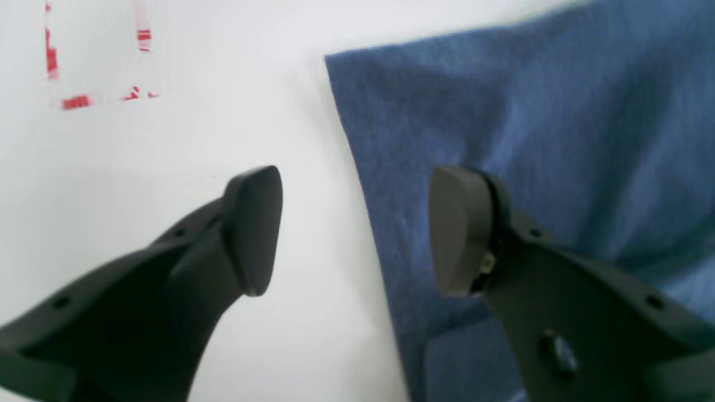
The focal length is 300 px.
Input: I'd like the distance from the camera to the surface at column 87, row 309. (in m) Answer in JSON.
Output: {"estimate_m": 0.050}
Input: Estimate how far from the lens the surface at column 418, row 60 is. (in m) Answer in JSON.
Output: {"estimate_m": 0.187}
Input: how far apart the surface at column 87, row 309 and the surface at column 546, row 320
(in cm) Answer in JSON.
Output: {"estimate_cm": 9.0}
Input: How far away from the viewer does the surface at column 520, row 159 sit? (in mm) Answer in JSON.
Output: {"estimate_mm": 185}
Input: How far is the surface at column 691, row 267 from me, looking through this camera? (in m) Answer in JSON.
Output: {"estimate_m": 0.174}
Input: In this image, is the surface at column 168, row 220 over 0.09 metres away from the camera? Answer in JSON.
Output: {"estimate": true}
